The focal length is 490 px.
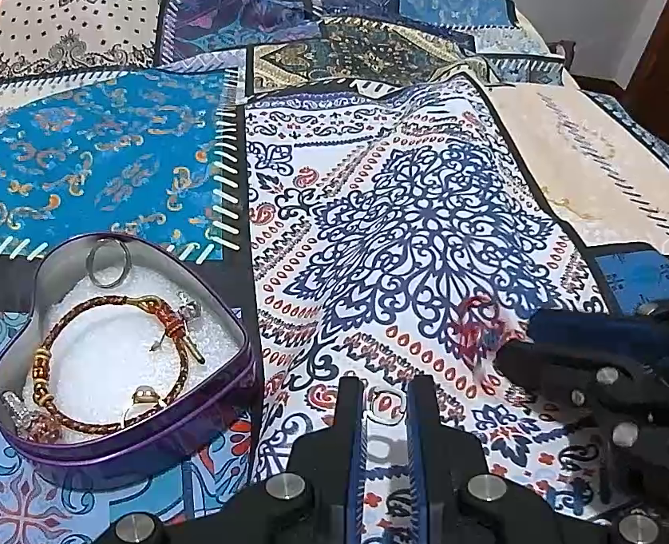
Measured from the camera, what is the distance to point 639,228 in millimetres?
249

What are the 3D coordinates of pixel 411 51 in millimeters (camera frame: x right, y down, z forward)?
(76, -230, 471)

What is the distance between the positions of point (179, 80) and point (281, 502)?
0.397 meters

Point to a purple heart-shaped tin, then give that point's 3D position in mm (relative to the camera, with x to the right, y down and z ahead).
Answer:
(229,394), at (-38, 43, 169)

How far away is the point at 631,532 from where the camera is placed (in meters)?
0.060

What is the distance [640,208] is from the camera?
280 mm

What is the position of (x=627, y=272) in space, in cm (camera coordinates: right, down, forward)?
(13.9, 0.0, 20.6)

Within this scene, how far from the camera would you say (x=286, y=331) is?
209 millimetres

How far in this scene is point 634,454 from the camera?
98 mm

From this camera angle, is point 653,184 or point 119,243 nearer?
point 119,243

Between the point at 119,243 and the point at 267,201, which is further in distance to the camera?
the point at 267,201

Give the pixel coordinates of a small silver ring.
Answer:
(386, 403)

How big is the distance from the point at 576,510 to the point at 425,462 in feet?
0.226

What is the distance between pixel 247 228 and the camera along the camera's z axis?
25.4 centimetres

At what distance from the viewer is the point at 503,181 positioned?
0.242 meters

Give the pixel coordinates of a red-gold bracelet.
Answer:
(109, 362)

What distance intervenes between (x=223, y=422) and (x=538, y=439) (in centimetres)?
11.1

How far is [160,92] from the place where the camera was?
14.34 inches

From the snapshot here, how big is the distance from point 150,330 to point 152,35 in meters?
0.448

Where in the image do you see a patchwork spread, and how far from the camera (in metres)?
(437, 202), 0.220 metres
